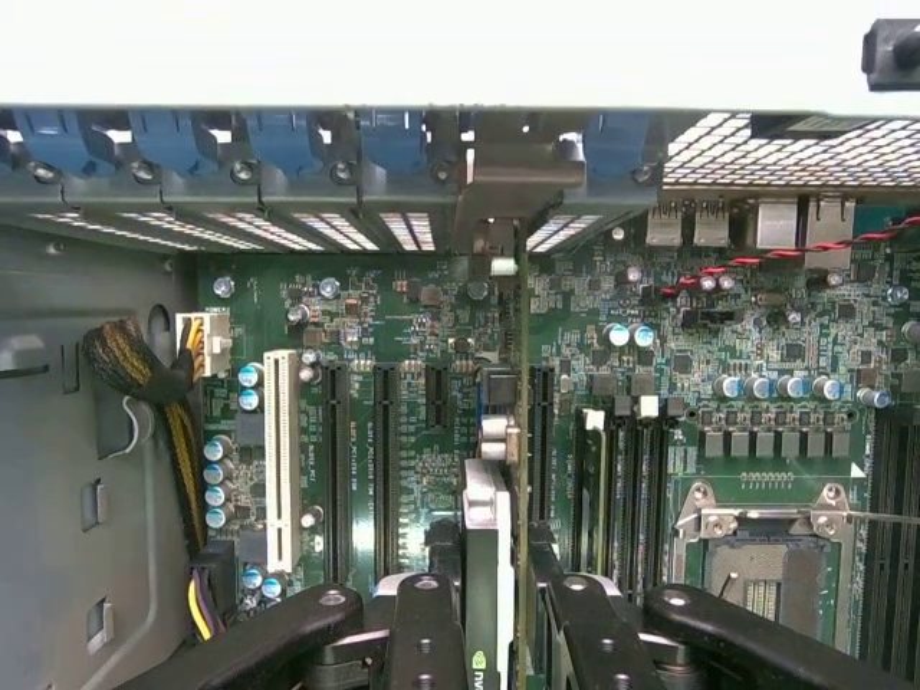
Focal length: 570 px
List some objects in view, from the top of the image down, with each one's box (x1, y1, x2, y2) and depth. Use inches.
blue plastic latch: [13, 108, 116, 178], 4.0 in
blue plastic latch: [129, 109, 218, 177], 4.0 in
blue plastic latch: [359, 109, 427, 177], 4.1 in
blue plastic latch: [244, 111, 325, 178], 4.0 in
blue plastic latch: [582, 111, 650, 178], 4.0 in
cylindrical capacitor: [602, 323, 630, 348], 8.6 in
cylindrical capacitor: [628, 323, 654, 348], 8.7 in
white expansion slot: [263, 349, 300, 572], 8.4 in
black memory slot: [322, 362, 352, 584], 8.8 in
cylindrical capacitor: [237, 362, 264, 388], 8.6 in
black memory slot: [374, 364, 400, 581], 8.7 in
black expansion slot: [529, 365, 555, 522], 8.8 in
cylindrical capacitor: [713, 375, 742, 400], 8.7 in
cylindrical capacitor: [812, 375, 842, 401], 8.8 in
cylindrical capacitor: [776, 375, 805, 400], 8.7 in
cylindrical capacitor: [745, 375, 770, 400], 8.7 in
cylindrical capacitor: [857, 388, 891, 410], 8.9 in
cylindrical capacitor: [203, 436, 233, 463], 8.7 in
cylindrical capacitor: [204, 482, 233, 507], 8.8 in
cylindrical capacitor: [206, 503, 234, 529], 8.8 in

